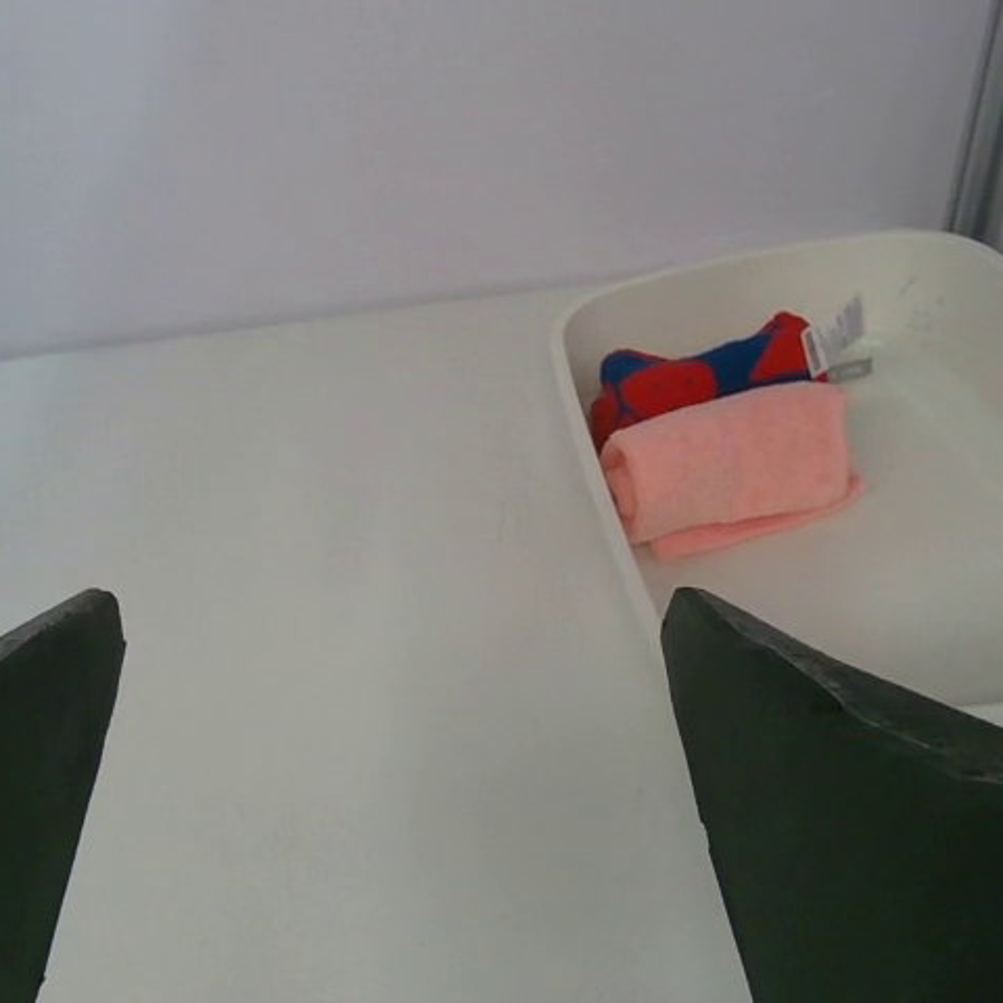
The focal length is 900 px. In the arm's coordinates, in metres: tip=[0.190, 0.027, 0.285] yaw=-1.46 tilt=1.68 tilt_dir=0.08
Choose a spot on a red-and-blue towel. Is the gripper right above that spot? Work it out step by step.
Red-and-blue towel: at (703, 377)
Going straight down, the gripper lands: below the image
Gap right in the image ~ 0.134 m
Gap up in the image ~ 0.340 m
Image right, in the arm's axes = (cos(yaw), sin(yaw)) = (cos(-1.46), sin(-1.46)) = (0.111, -0.994)
Image up, in the arm's axes = (-sin(yaw), cos(yaw)) = (0.994, 0.111)
Move = gap right * image right + gap up * image up = 0.134 * (0.111, -0.994) + 0.340 * (0.994, 0.111) = (0.353, -0.095) m
Goal = tip + move = (0.190, 0.027) + (0.353, -0.095) = (0.543, -0.068) m
Length of the move = sqrt(0.353**2 + (-0.095)**2) = 0.366 m
Lined up (within 0.02 m)? 0.366 >= 0.02, so no
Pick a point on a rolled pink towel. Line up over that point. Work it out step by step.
Rolled pink towel: at (732, 467)
Going straight down, the gripper lands: below the image
Gap right in the image ~ 0.131 m
Gap up in the image ~ 0.262 m
Image right, in the arm's axes = (cos(yaw), sin(yaw)) = (cos(-1.46), sin(-1.46)) = (0.111, -0.994)
Image up, in the arm's axes = (-sin(yaw), cos(yaw)) = (0.994, 0.111)
Move = gap right * image right + gap up * image up = 0.131 * (0.111, -0.994) + 0.262 * (0.994, 0.111) = (0.275, -0.101) m
Goal = tip + move = (0.190, 0.027) + (0.275, -0.101) = (0.465, -0.074) m
Length of the move = sqrt(0.275**2 + (-0.101)**2) = 0.293 m
Lined up before moving (within 0.02 m)? 0.293 >= 0.02, so no
